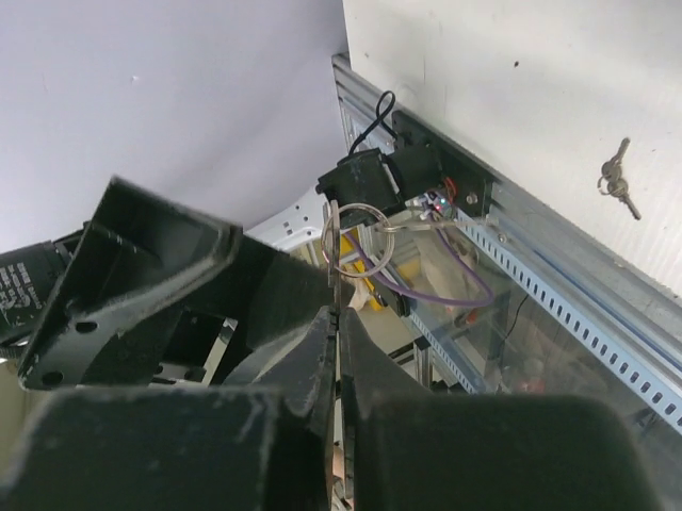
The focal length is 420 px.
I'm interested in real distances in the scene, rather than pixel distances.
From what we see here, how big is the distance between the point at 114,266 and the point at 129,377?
6.1 cm

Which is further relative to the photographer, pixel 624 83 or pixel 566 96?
pixel 566 96

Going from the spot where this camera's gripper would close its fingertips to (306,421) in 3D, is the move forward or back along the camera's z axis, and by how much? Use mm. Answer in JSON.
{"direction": "back", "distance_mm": 104}

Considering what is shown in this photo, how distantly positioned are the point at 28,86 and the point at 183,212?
1.874ft

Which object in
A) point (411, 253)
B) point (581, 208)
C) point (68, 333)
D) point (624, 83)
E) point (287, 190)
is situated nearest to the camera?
point (68, 333)

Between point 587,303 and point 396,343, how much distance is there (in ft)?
8.25

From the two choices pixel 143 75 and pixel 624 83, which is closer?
pixel 624 83

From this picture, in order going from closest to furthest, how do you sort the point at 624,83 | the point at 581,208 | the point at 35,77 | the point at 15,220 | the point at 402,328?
1. the point at 624,83
2. the point at 581,208
3. the point at 35,77
4. the point at 15,220
5. the point at 402,328

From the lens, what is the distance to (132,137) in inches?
25.46

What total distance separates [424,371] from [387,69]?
2.107ft

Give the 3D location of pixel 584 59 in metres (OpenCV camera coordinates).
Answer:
(0.167, -0.138, 0.283)

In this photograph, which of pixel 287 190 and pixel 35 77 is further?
pixel 287 190

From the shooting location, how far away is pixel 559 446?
0.103 feet

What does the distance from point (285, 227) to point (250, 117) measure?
0.987 feet

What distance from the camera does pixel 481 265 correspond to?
1.913 ft

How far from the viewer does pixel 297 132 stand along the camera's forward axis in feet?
2.51

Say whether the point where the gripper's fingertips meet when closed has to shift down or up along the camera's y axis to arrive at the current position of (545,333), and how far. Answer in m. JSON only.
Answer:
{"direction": "down", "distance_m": 0.074}

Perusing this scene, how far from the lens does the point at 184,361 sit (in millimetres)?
244

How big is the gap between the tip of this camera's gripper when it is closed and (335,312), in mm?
21

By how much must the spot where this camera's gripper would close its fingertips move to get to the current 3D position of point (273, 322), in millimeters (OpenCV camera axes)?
(-35, 15, 66)

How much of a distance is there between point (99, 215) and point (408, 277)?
2.661 feet

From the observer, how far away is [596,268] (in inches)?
14.03

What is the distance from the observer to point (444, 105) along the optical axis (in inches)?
18.02

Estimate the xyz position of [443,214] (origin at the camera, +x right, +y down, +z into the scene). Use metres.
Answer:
(0.140, -0.061, 0.572)

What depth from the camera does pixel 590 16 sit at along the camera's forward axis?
10.48 inches

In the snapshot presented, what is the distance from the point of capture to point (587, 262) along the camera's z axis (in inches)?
14.33

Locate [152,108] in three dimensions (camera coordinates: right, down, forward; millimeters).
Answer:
(-292, -232, 633)
